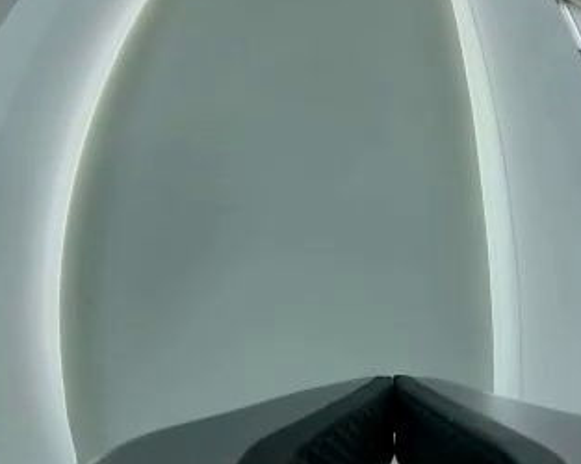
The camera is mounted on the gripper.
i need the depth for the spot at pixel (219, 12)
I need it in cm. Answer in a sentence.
From the lens, the spot at pixel (219, 12) is about 59.3cm away.
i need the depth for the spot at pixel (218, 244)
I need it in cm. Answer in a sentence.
From the lens, the spot at pixel (218, 244) is about 48.5cm away.
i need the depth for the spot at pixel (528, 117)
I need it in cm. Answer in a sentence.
From the lens, the spot at pixel (528, 117) is about 34.1cm away.
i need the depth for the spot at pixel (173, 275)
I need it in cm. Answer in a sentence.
From the lens, the spot at pixel (173, 275) is about 48.7cm away.
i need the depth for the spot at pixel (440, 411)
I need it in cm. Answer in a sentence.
From the lens, the spot at pixel (440, 411) is about 6.6cm away.
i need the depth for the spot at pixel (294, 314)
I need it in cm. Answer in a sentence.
From the lens, the spot at pixel (294, 314) is about 44.7cm away.
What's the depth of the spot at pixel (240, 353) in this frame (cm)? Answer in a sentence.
The camera's distance to the spot at pixel (240, 353) comes out to 44.8cm.
